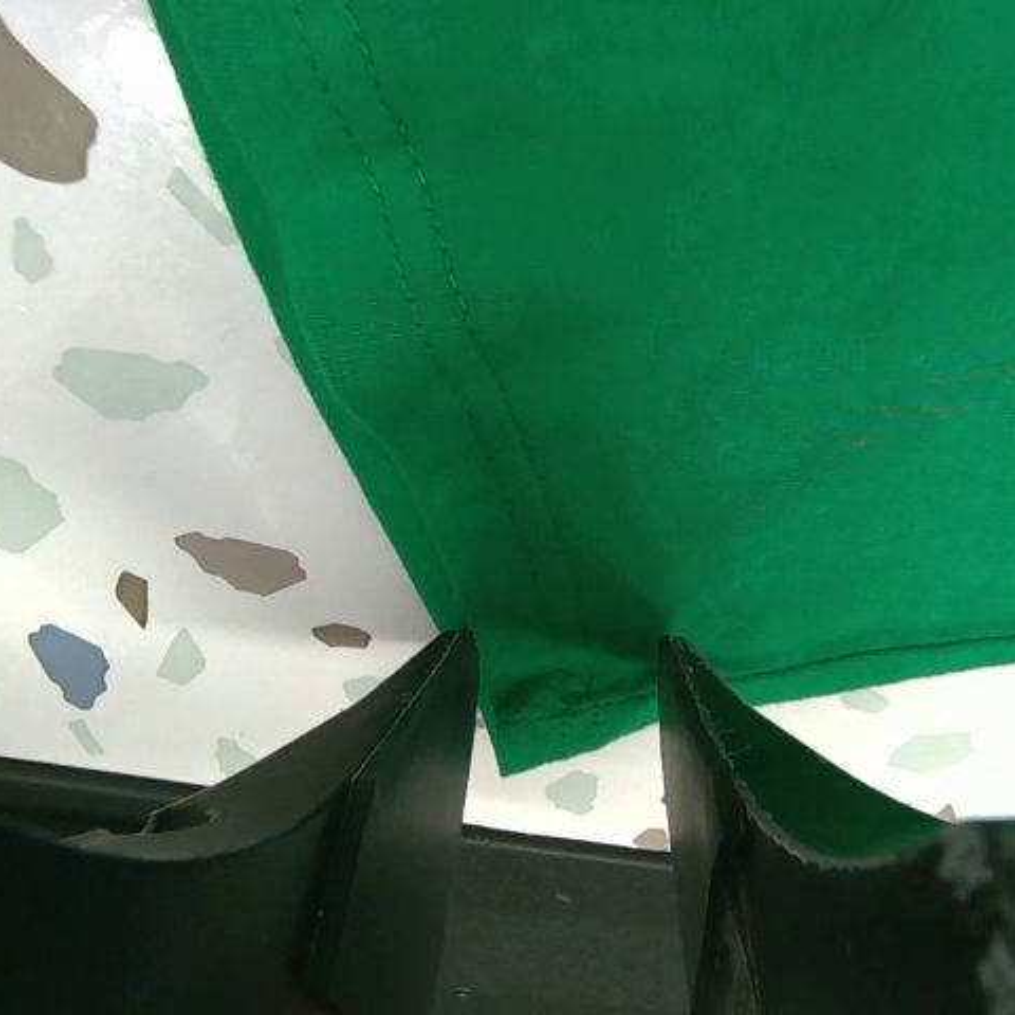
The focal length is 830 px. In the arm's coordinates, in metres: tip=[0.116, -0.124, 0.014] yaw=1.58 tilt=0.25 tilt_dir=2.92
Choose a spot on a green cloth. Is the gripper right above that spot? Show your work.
Green cloth: pixel (815, 339)
Going straight down, the gripper lands at: (563, 629)
Offset right in the picture ≈ 0.040 m
Offset up in the picture ≈ 0.056 m
Picture right, in the arm's axes = (cos(yaw), sin(yaw)) = (cos(1.58), sin(1.58)) = (-0.009, 1.000)
Picture up, in the arm's axes = (-sin(yaw), cos(yaw)) = (-1.000, -0.009)
Move = offset right * picture right + offset up * picture up = 0.040 * (-0.009, 1.000) + 0.056 * (-1.000, -0.009) = (-0.056, 0.039) m
New position = tip + move = (0.116, -0.124) + (-0.056, 0.039) = (0.060, -0.085) m
Length of the move = sqrt((-0.056)^2 + 0.039^2) = 0.068 m
Lined up (within 0.02 m)? 0.068 >= 0.02, so no
